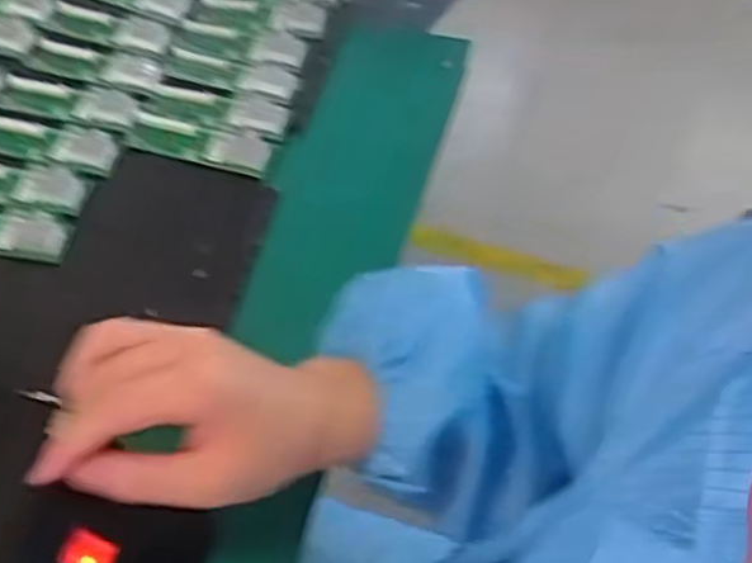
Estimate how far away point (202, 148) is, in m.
0.61
